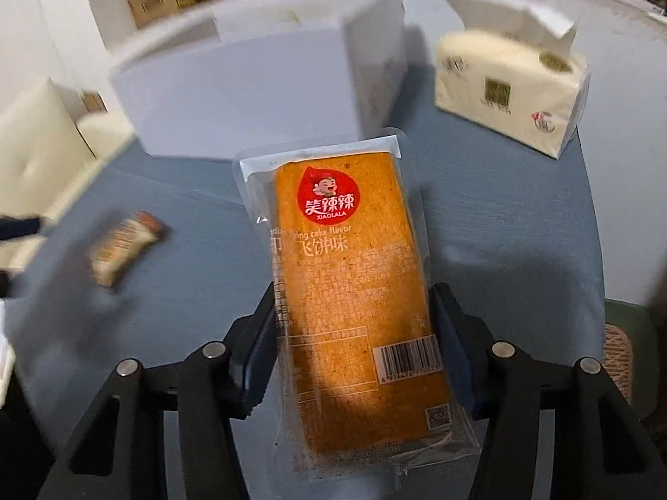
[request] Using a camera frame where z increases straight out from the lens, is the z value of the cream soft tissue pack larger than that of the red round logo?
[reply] Yes
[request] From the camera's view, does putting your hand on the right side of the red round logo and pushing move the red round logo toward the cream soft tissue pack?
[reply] No
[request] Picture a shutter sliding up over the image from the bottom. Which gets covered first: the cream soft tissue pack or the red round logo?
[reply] The red round logo
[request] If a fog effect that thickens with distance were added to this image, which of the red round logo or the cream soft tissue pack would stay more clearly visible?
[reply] The red round logo
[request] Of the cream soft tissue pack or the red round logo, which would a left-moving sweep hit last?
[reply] The red round logo
